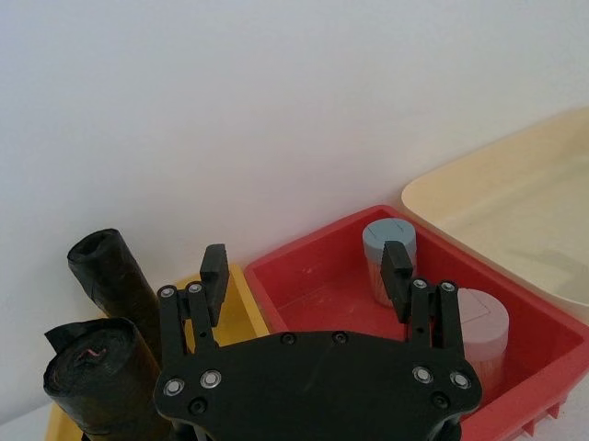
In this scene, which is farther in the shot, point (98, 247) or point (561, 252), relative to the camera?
point (561, 252)

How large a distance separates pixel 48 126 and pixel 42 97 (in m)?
0.021

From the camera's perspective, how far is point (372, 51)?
0.359 metres

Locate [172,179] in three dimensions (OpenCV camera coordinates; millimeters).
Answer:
(-111, -38, 332)

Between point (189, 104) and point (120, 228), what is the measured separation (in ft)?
0.424

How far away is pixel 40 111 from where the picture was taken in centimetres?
26.8

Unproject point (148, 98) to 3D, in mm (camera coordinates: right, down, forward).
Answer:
(-120, -102, 298)

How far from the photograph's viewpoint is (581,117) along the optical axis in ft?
1.617

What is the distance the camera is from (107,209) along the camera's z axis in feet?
1.048

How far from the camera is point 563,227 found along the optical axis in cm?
42.0

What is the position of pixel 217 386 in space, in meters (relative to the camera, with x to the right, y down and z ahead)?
(-0.024, 0.052, 0.114)

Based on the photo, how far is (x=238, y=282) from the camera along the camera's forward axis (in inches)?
14.39

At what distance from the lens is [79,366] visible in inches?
7.33

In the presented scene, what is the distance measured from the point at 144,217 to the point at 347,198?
22.0 centimetres

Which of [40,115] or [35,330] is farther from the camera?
[35,330]

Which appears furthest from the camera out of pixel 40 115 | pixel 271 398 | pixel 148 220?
pixel 148 220

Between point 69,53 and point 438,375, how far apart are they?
1.019ft

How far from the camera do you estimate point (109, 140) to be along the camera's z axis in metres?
0.296

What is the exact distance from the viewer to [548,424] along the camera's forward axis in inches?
10.15

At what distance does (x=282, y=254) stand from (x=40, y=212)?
22.5 cm

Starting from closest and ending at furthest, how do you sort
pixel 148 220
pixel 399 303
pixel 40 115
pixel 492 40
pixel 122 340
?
pixel 399 303 < pixel 122 340 < pixel 40 115 < pixel 148 220 < pixel 492 40

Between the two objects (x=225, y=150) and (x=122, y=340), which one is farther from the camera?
(x=225, y=150)

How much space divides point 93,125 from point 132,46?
0.228 ft
